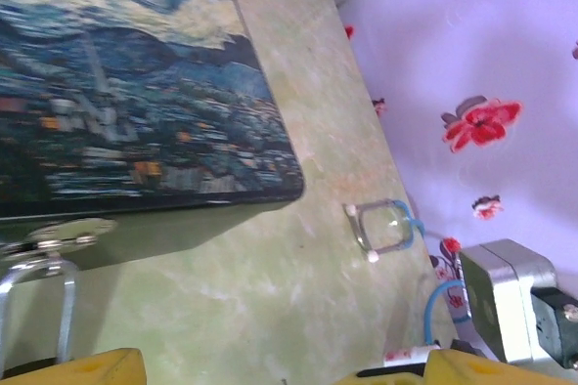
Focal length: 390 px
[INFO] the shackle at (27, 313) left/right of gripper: left
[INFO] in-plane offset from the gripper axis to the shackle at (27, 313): 107mm left, 38mm down
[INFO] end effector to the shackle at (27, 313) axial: 50mm
